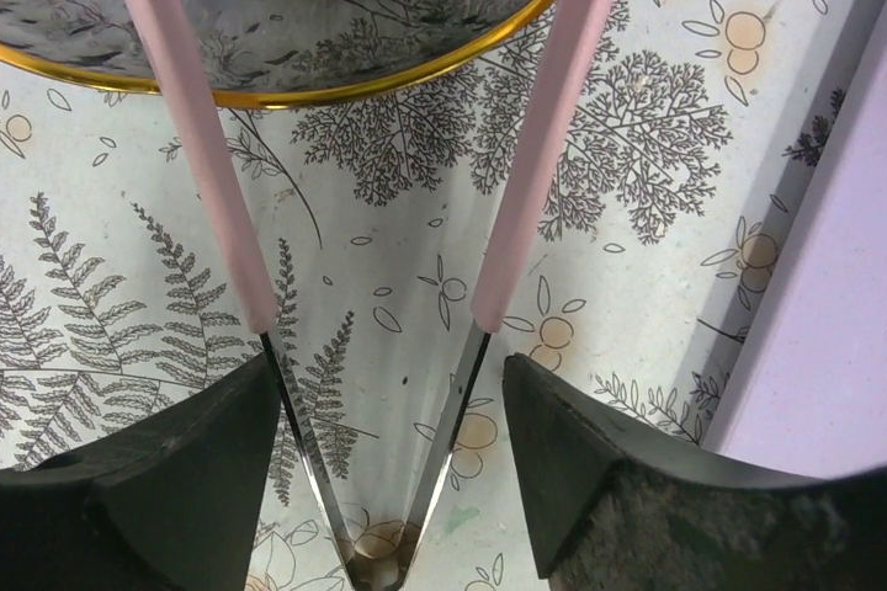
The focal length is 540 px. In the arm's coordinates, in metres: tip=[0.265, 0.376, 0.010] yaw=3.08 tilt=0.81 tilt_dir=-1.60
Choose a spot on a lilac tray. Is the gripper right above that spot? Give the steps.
Lilac tray: at (814, 406)
Where the gripper would land: (392, 364)
Offset right in the image ≈ 0.119 m
Offset up in the image ≈ -0.012 m
Image right, in the arm's axes = (cos(yaw), sin(yaw)) = (cos(3.08), sin(3.08)) = (-0.998, 0.062)
Image up, in the arm's axes = (-sin(yaw), cos(yaw)) = (-0.062, -0.998)
Move = offset right × image right + offset up × image up = 0.119 × (-0.998, 0.062) + (-0.012) × (-0.062, -0.998) = (-0.118, 0.019) m
Goal = tip + move = (0.265, 0.376) + (-0.118, 0.019) = (0.147, 0.395) m
Distance to move = √((-0.118)² + 0.019²) = 0.120 m
Lined up (within 0.02 m)? 0.120 ≥ 0.02, so no
